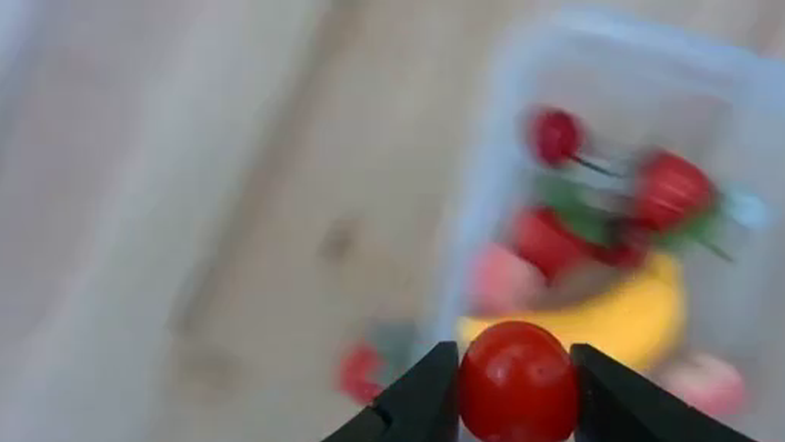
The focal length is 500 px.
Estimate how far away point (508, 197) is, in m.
0.21
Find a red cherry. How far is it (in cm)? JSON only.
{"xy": [518, 389], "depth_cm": 9.0}
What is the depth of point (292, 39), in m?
0.19
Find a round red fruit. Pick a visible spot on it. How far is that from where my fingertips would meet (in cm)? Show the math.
Where the fingertips would meet: pixel (513, 367), depth ~ 11.0 cm
Round red fruit: pixel (675, 188), depth ~ 18.4 cm
Ahead = object depth - fingertip depth = 18.4 - 11.0 = 7.4 cm
Right of the fingertips ~ 6.7 cm
Down from the fingertips ~ -5.3 cm
Total distance = sqrt(ahead**2 + right**2 + down**2) = sqrt(7.4**2 + 6.7**2 + (-5.3)**2) = 11.3 cm
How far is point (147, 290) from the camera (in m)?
0.20
